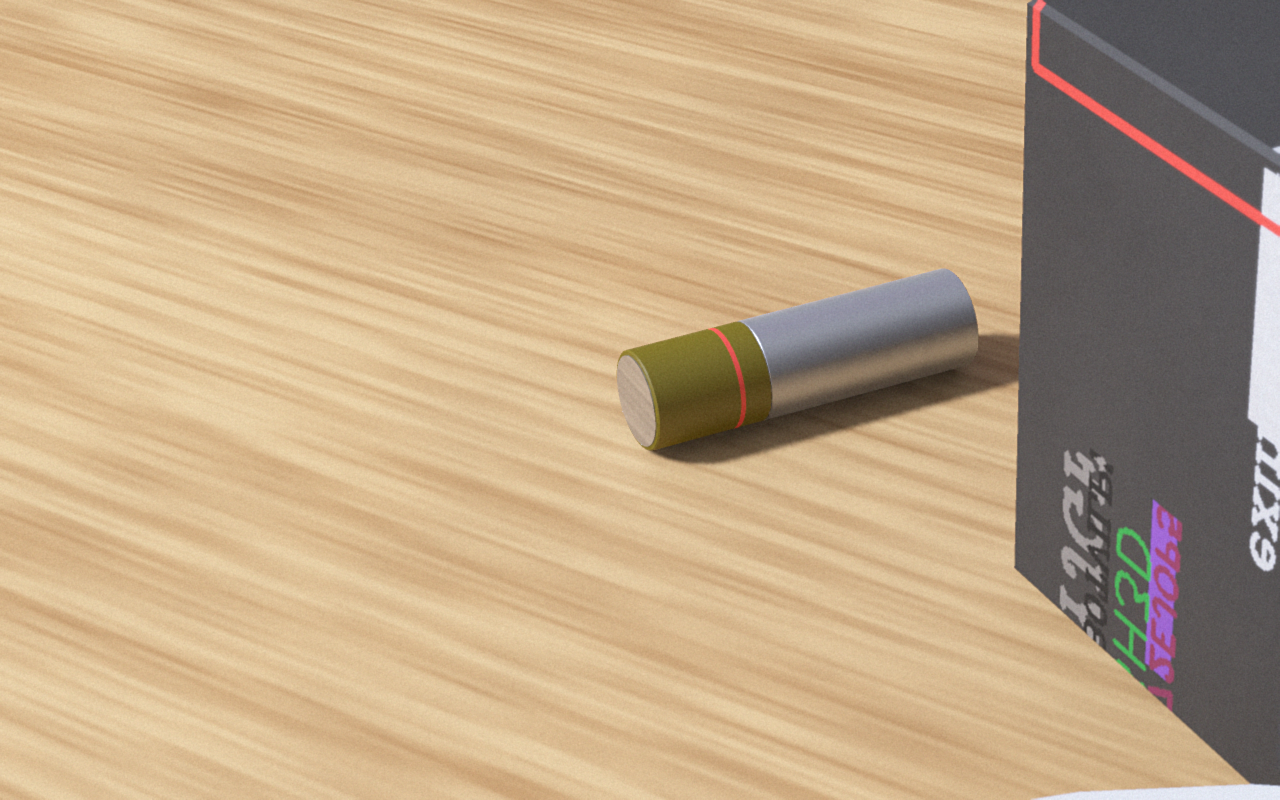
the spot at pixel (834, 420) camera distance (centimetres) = 44
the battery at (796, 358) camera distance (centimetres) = 43
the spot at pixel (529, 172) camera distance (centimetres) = 51
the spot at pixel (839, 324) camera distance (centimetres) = 44
